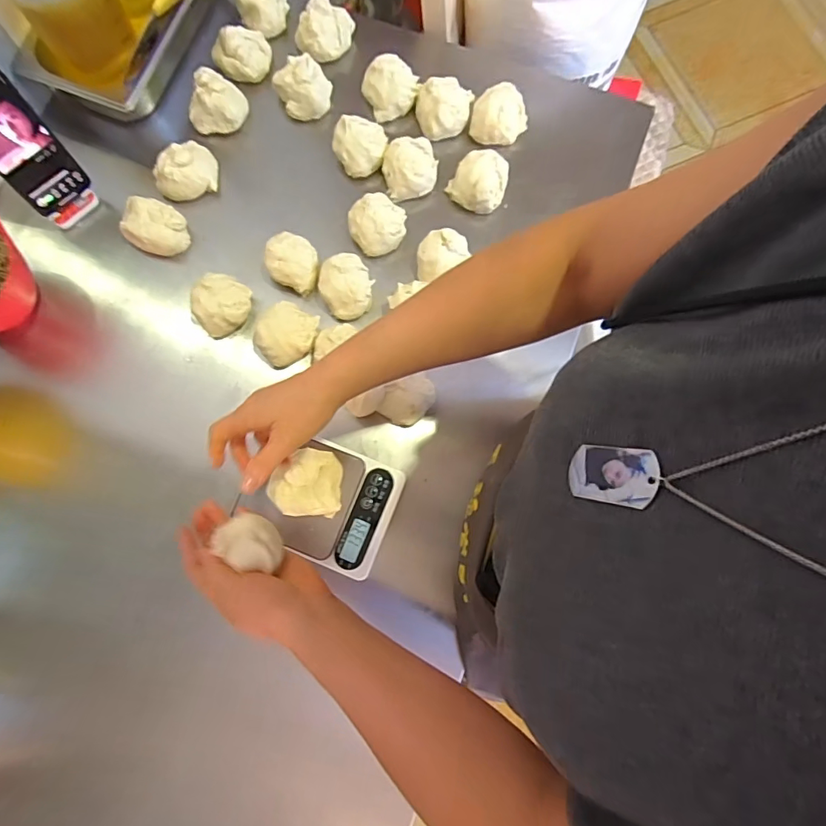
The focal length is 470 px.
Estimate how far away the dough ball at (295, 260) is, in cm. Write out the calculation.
Endpoints: (291, 233), (291, 291)
True size ~ 7.3 cm
Size in the image = 291 - 233 = 58 px
Depth = focal length * true size / size in the image = 470 * 7.3 / 58 = 59.2 cm
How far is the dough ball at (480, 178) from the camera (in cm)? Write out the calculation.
Endpoints: (496, 151), (464, 210)
True size ~ 8.4 cm
Size in the image = sqrt((496 - 464)**2 + (210 - 151)**2) = 67 px
Depth = focal length * true size / size in the image = 470 * 8.4 / 67 = 58.9 cm
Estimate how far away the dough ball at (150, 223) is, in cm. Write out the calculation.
Endpoints: (119, 227), (188, 227)
True size ~ 8.9 cm
Size in the image = 188 - 119 = 69 px
Depth = focal length * true size / size in the image = 470 * 8.9 / 69 = 60.6 cm
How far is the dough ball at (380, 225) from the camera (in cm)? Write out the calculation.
Endpoints: (377, 192), (377, 257)
True size ~ 8.2 cm
Size in the image = 257 - 192 = 65 px
Depth = focal length * true size / size in the image = 470 * 8.2 / 65 = 59.3 cm
